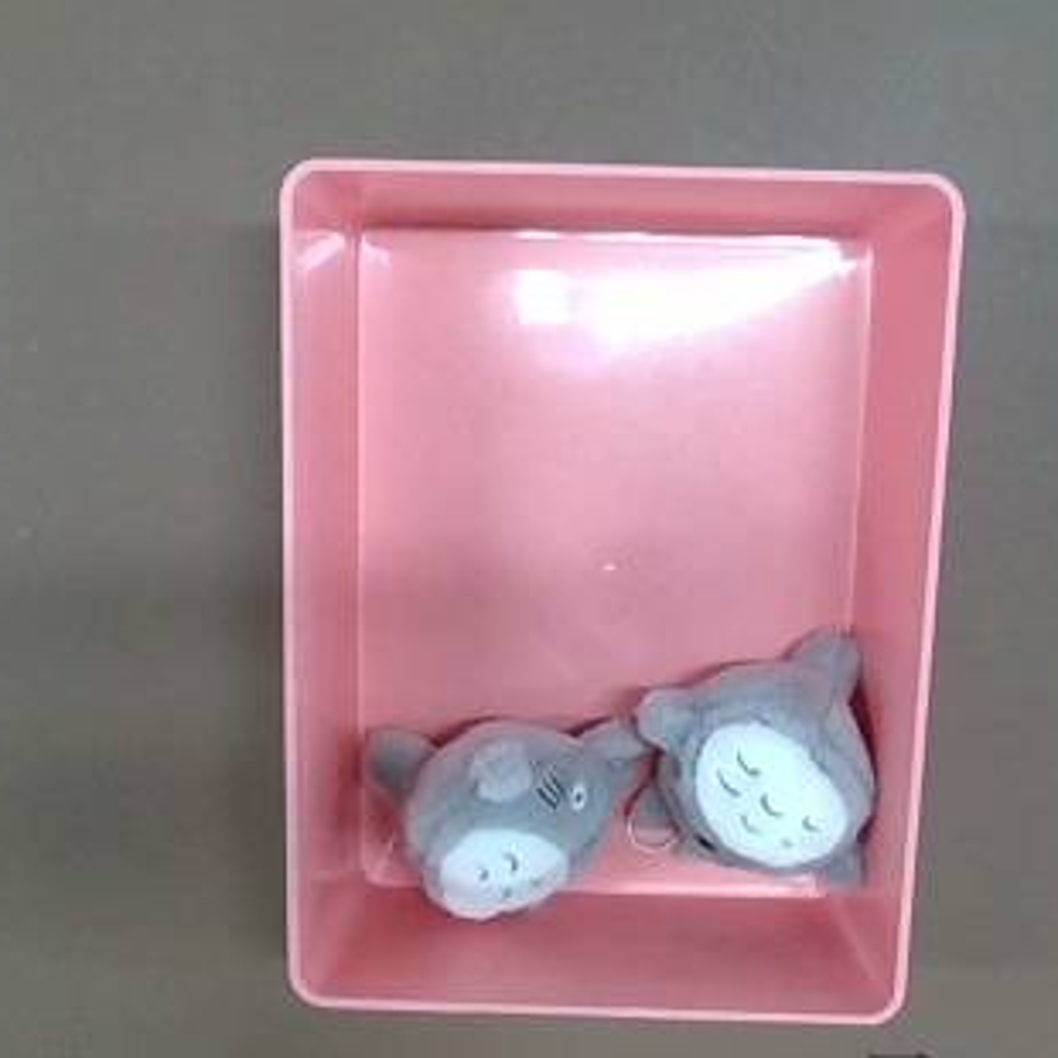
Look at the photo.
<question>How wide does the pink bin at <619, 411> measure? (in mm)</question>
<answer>244 millimeters.</answer>
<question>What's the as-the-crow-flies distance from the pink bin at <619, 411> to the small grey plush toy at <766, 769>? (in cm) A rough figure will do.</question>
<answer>17 centimeters.</answer>
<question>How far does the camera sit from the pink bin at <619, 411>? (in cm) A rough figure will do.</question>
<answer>57 centimeters.</answer>
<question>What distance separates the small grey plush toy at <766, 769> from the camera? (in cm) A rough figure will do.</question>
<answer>53 centimeters.</answer>
